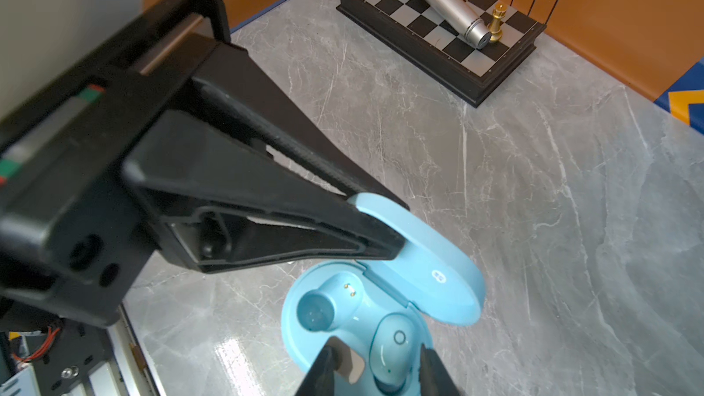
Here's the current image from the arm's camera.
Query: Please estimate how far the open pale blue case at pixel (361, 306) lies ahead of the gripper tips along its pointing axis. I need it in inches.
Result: 0.7
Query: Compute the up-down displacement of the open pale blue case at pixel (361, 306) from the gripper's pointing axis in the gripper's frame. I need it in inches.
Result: up by 0.2
